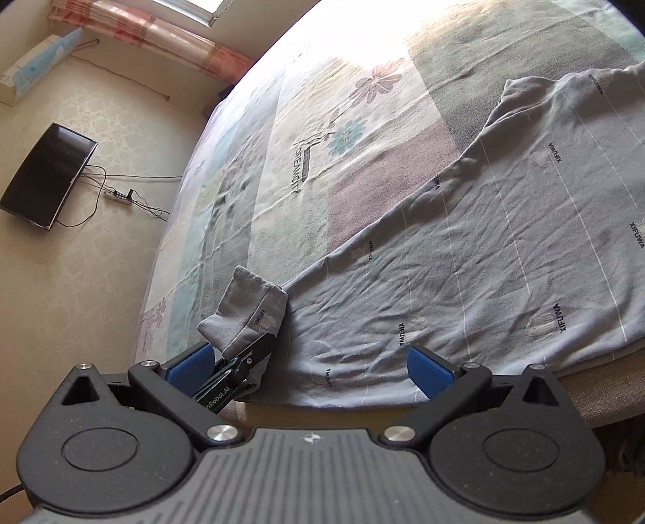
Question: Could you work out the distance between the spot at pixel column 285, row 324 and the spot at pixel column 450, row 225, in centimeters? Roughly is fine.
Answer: Just about 21 cm.

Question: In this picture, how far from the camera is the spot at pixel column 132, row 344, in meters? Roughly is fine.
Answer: Depth: 1.51 m.

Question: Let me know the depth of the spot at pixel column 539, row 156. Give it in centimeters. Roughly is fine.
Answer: 17 cm or so.

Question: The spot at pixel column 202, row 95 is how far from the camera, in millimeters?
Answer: The depth is 2289 mm.

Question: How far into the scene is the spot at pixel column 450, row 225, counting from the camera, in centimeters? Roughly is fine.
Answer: Somewhere near 22 cm.

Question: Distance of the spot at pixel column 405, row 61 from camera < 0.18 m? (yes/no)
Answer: no

